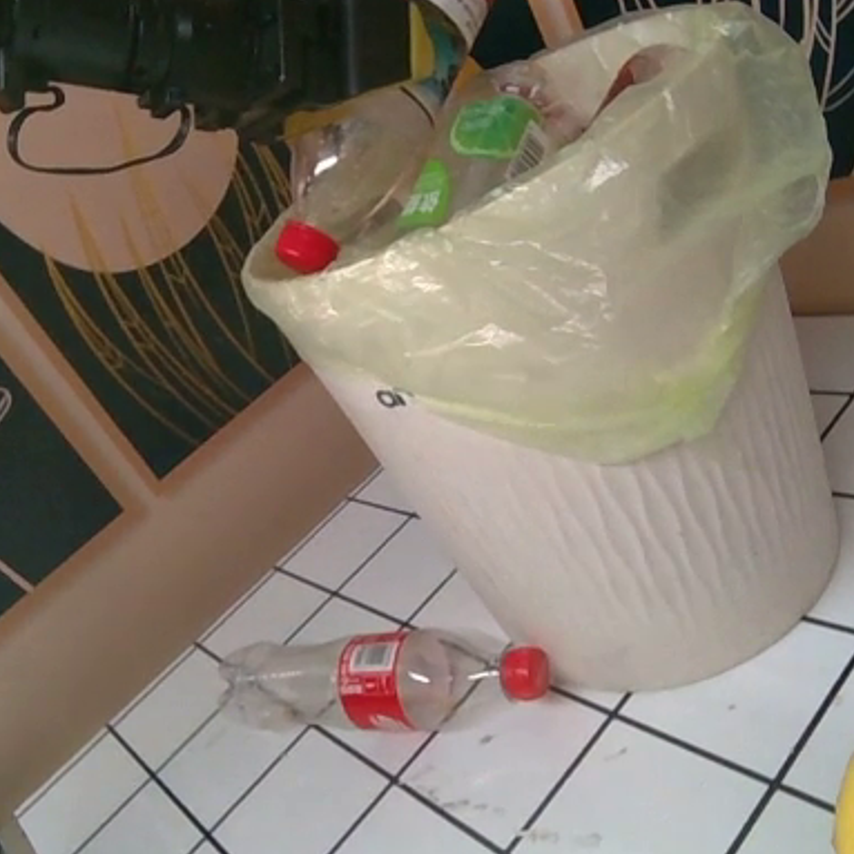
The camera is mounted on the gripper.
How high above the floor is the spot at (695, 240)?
around 253 mm
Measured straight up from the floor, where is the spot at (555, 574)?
around 105 mm
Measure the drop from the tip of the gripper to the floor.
around 321 mm
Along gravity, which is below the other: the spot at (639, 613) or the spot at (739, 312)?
the spot at (639, 613)
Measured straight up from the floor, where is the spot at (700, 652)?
around 22 mm
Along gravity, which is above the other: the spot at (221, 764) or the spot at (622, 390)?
the spot at (622, 390)
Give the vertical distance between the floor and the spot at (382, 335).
around 269 mm
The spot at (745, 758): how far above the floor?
around 0 mm
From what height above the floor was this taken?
around 390 mm
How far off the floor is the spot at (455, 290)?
around 277 mm
